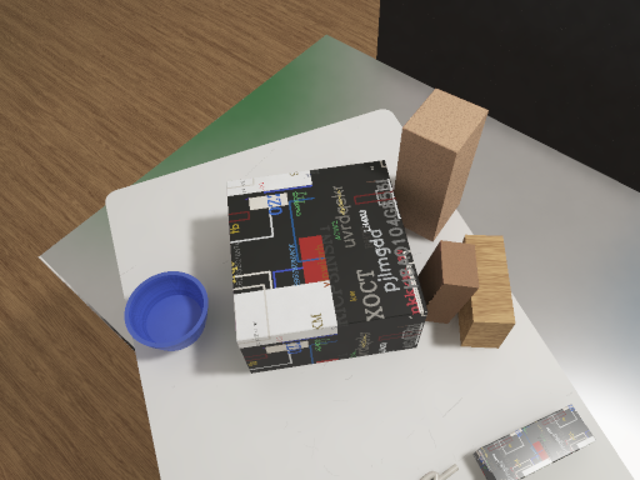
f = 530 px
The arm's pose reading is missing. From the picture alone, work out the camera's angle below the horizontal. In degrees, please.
about 57 degrees
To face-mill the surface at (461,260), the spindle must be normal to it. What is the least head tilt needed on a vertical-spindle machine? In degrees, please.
about 10 degrees
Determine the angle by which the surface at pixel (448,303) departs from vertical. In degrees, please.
about 0 degrees
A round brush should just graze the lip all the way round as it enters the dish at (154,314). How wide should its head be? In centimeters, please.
about 7.8 cm
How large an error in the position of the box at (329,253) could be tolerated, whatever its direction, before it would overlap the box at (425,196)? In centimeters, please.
about 0.8 cm
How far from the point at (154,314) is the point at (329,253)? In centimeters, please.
about 21.2 cm
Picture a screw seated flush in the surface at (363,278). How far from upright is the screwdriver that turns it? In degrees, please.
about 0 degrees
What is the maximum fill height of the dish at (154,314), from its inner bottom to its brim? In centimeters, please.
about 3.1 cm
